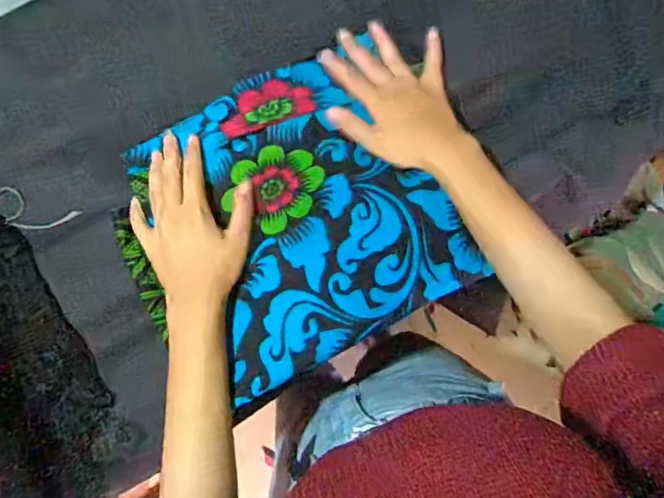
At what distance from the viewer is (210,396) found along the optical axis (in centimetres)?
41.6

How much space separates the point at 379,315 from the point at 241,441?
70.5 cm

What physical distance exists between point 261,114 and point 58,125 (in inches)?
8.53

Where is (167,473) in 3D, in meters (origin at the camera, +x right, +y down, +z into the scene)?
(-0.129, 0.176, 0.395)

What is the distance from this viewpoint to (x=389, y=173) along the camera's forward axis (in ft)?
1.558

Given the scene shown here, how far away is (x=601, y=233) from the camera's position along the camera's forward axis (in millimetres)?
698

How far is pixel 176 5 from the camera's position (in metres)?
0.541

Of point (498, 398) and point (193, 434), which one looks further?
point (498, 398)

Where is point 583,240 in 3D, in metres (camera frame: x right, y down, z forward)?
(0.359, -0.012, 0.719)

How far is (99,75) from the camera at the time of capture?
0.529 m

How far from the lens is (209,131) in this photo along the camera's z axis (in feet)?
1.540

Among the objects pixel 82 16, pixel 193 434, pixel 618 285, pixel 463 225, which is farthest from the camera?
pixel 618 285

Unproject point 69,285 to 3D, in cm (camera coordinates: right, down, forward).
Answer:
(-25.9, 3.6, 49.8)

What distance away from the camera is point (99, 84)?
53.0cm

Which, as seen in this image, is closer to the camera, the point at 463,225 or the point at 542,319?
the point at 542,319

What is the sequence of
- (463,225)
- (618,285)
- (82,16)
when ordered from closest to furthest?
(463,225), (82,16), (618,285)

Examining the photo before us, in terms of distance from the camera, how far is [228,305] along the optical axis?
45.1 centimetres

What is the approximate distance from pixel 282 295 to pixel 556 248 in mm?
234

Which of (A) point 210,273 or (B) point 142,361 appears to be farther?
(B) point 142,361

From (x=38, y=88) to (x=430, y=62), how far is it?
15.28 inches

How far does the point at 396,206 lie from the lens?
465 mm

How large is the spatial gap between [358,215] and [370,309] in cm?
8.7

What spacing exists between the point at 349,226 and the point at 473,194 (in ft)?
0.368
